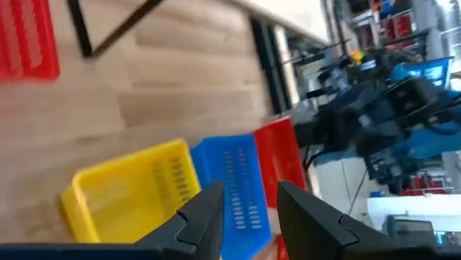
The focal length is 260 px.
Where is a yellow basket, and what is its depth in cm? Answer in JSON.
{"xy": [126, 194], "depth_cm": 26.4}
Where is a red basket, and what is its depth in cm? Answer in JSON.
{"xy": [14, 43], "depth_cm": 18.9}
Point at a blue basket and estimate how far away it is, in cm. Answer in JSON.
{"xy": [225, 157], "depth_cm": 39.3}
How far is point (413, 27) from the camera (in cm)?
276.5
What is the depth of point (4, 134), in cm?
19.2
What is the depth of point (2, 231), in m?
0.18
